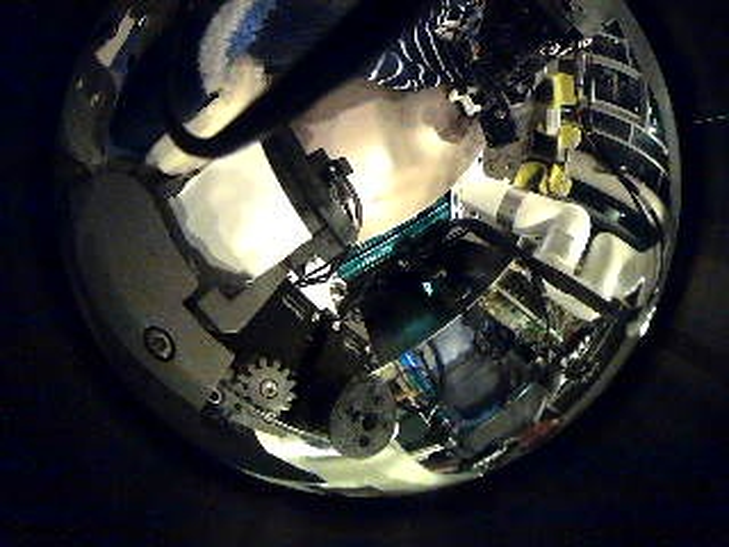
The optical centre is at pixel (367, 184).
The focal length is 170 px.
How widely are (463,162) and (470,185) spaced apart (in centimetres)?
10.7

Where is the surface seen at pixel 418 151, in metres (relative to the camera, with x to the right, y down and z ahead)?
(0.076, -0.049, 0.250)

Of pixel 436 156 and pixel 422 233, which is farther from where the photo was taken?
pixel 422 233

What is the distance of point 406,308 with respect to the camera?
1.046 ft

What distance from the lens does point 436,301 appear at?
30.1cm

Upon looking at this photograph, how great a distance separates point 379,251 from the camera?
0.373m

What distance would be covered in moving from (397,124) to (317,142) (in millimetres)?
107

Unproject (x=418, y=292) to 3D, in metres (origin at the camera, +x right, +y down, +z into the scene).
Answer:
(0.118, 0.251, 0.350)

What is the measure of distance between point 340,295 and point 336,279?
62 mm

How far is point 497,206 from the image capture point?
30.9 centimetres

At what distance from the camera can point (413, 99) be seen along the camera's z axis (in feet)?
0.720

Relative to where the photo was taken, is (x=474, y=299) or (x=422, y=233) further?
(x=422, y=233)

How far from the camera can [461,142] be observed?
0.284 m

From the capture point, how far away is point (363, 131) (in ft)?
0.679

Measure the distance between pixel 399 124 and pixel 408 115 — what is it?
20 millimetres

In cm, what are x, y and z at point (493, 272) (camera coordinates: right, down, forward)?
(26.9, 18.7, 28.9)

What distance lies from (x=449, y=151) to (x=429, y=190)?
0.251 ft

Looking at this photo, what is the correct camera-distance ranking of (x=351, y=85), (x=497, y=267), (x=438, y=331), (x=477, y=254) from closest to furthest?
1. (x=351, y=85)
2. (x=438, y=331)
3. (x=497, y=267)
4. (x=477, y=254)

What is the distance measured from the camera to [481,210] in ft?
1.147

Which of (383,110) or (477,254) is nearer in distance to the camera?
(383,110)

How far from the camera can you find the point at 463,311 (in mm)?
233

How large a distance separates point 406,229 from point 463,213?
0.193 m

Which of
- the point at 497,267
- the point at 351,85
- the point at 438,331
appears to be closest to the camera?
the point at 351,85
